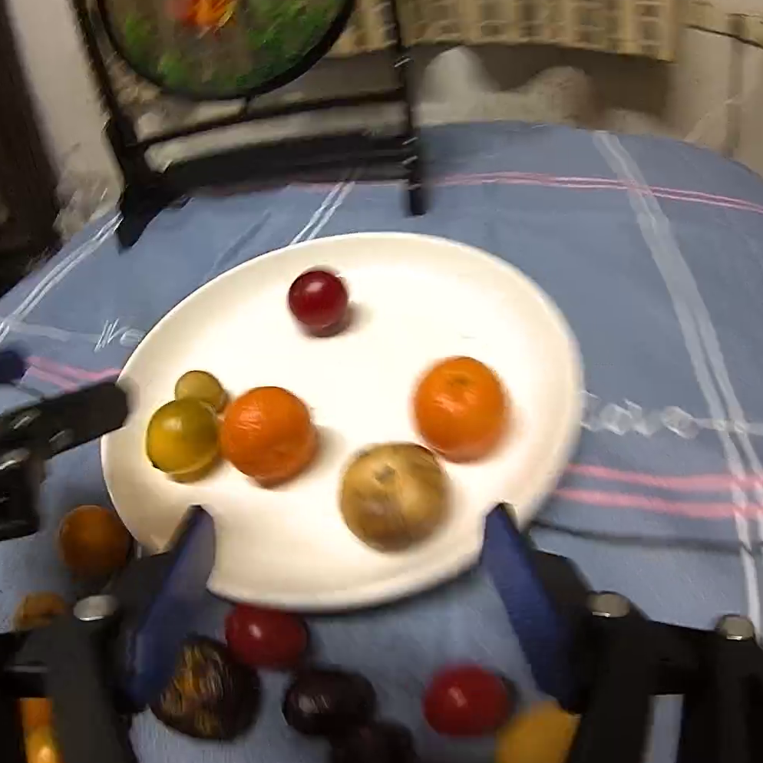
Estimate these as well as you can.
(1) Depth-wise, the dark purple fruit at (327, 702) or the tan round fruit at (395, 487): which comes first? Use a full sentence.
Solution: Of the dark purple fruit at (327, 702) and the tan round fruit at (395, 487), the lower depth value goes to the dark purple fruit.
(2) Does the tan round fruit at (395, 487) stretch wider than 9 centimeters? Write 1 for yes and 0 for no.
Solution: 0
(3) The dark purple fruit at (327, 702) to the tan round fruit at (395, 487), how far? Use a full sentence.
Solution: The segment joining the dark purple fruit at (327, 702) and the tan round fruit at (395, 487) has a length of 0.085 meters.
